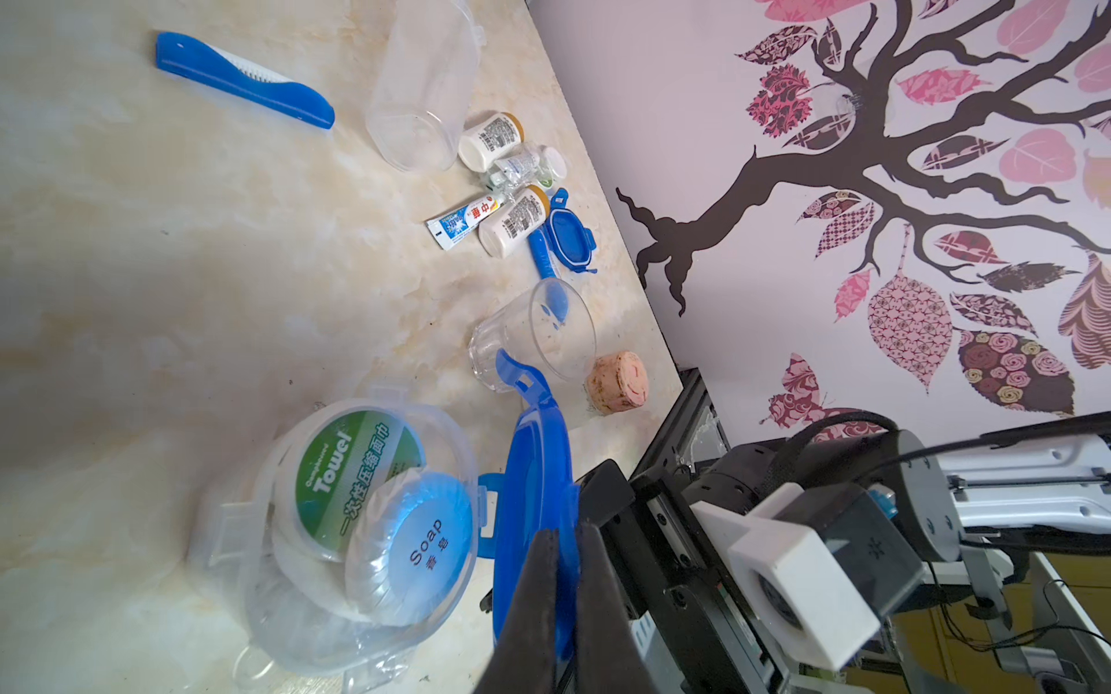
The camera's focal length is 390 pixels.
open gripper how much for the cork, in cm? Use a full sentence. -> Edge to edge, the cork spans 5.7 cm.
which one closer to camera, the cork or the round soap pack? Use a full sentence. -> Between the cork and the round soap pack, the one more in the foreground is the round soap pack.
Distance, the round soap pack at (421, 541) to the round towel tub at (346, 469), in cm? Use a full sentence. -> distance from the round soap pack to the round towel tub is roughly 3.3 cm
